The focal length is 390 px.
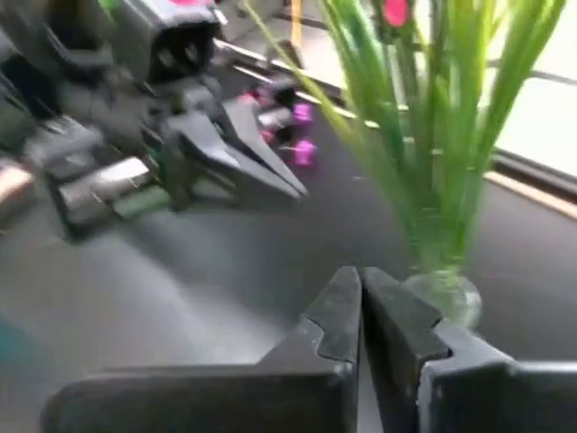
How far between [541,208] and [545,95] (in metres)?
1.60

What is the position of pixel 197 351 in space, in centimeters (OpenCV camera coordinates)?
(-8.2, 12.4, 36.6)

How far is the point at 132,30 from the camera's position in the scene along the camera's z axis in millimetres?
223

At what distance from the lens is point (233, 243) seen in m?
0.44

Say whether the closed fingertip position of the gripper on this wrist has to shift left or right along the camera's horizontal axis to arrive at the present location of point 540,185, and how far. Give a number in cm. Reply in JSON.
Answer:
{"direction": "right", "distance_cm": 21.5}

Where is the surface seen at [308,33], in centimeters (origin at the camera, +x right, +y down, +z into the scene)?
(14.2, -127.5, 269.2)

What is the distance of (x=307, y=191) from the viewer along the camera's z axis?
0.45m

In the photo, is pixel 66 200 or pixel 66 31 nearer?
pixel 66 200

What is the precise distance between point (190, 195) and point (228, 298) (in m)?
0.18

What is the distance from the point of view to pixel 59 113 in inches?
10.95

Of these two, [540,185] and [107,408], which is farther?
[540,185]

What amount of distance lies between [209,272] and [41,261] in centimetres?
27.5

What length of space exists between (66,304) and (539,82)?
1.94 metres

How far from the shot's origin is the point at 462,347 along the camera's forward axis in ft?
0.20

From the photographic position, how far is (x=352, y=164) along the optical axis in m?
0.46

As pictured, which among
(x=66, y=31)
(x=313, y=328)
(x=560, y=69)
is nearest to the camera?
(x=313, y=328)

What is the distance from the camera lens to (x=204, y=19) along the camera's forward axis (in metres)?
0.24

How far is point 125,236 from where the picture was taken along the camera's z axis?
0.52 metres

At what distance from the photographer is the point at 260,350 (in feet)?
1.13

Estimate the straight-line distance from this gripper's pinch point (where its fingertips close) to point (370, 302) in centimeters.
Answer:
2.3

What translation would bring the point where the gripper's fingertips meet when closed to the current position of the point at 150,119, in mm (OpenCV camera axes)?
(-99, -73, 120)

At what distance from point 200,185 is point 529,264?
267 millimetres

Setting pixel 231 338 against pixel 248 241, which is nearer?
pixel 231 338

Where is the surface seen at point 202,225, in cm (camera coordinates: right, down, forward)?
(-10.1, 1.1, 48.0)

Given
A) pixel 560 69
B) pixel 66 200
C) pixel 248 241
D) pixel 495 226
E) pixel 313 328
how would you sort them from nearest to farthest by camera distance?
1. pixel 313 328
2. pixel 66 200
3. pixel 495 226
4. pixel 248 241
5. pixel 560 69

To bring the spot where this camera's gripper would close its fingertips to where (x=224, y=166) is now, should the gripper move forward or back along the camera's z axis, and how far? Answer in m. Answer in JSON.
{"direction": "forward", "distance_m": 0.112}

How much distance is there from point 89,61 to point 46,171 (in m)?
0.10
